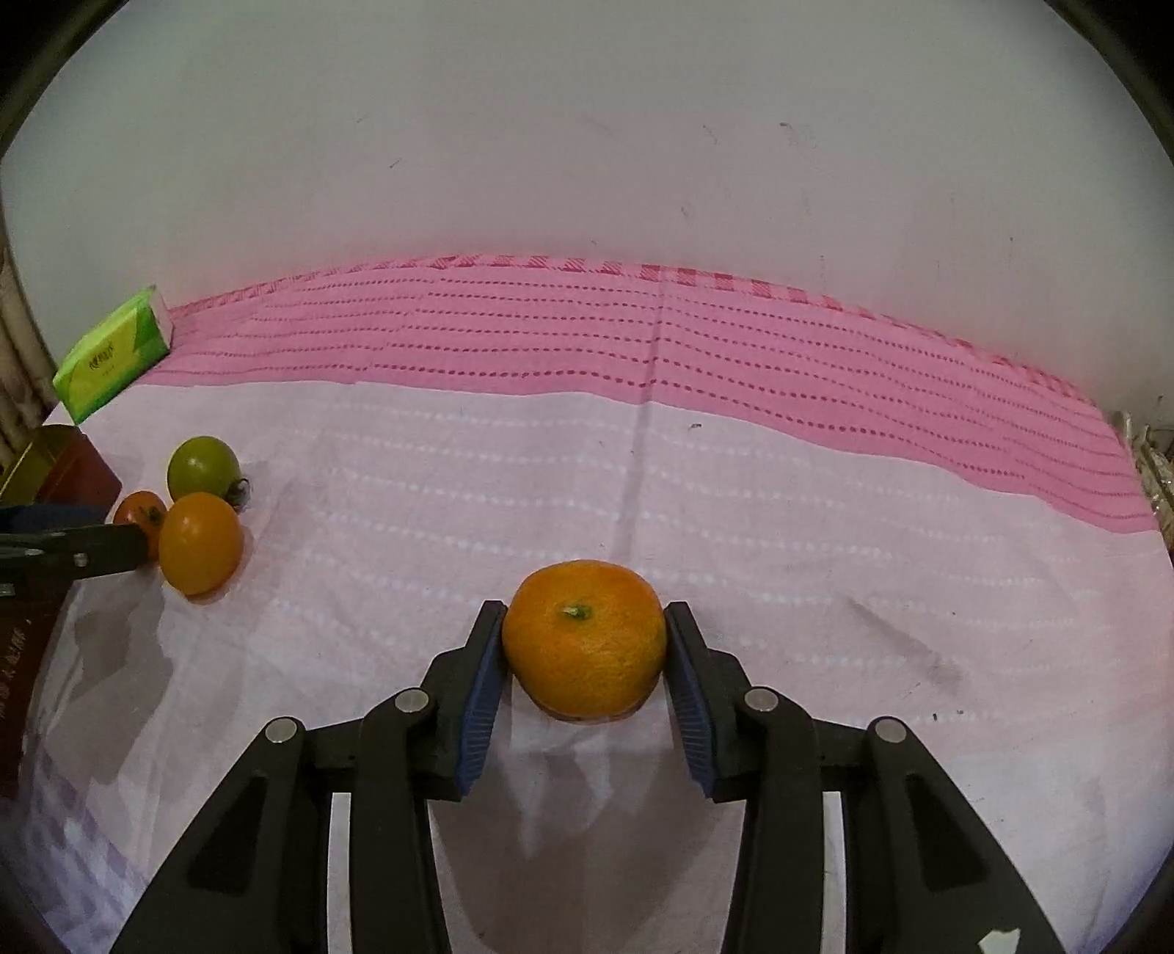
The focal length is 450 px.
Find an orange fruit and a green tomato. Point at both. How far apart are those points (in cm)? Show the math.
Orange fruit: at (585, 643), depth ≈ 9.4 cm
Green tomato: at (205, 465), depth ≈ 13.4 cm
Gap across the image ≈ 15.7 cm
Depth gap = 13.4 - 9.4 = 4.0 cm
Distance = √(gap across the image² + depth gap²) = √(15.7² + 4.0²) = 16.2 cm
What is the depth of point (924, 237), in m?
0.21
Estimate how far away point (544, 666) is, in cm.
9.5
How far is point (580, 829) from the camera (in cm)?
9.0
